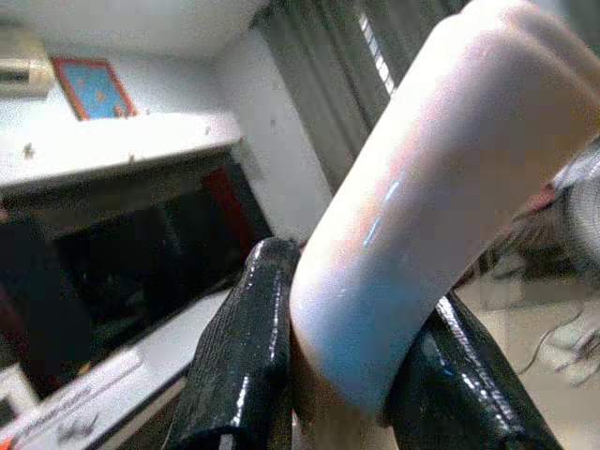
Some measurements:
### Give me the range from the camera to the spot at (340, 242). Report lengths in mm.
About 63 mm.

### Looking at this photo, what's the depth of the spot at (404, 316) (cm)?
About 6.1 cm.

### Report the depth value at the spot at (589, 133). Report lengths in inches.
About 2.4 in.

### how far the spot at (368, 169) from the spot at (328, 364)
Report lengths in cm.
About 3.3 cm.

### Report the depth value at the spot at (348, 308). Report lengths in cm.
About 6.1 cm.

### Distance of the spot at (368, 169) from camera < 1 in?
No.

